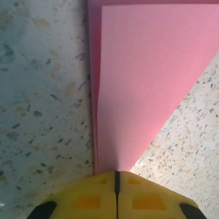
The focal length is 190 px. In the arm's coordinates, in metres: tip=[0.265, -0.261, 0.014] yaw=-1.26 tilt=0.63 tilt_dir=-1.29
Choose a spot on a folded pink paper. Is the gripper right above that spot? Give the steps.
Folded pink paper: pixel (154, 77)
Spot straight below the gripper: (112, 175)
Offset right in the picture ≈ 0.024 m
Offset up in the picture ≈ 0.047 m
Picture right, in the arm's axes = (cos(yaw), sin(yaw)) = (cos(-1.26), sin(-1.26)) = (0.306, -0.952)
Picture up, in the arm's axes = (-sin(yaw), cos(yaw)) = (0.952, 0.306)
Move = offset right × picture right + offset up × picture up = 0.024 × (0.306, -0.952) + 0.047 × (0.952, 0.306) = (0.052, -0.008) m
Target = tip + move = (0.265, -0.261) + (0.052, -0.008) = (0.317, -0.269) m
Distance to move = √(0.052² + (-0.008)²) = 0.053 m
Lined up (within 0.02 m)? 0.053 ≥ 0.02, so no
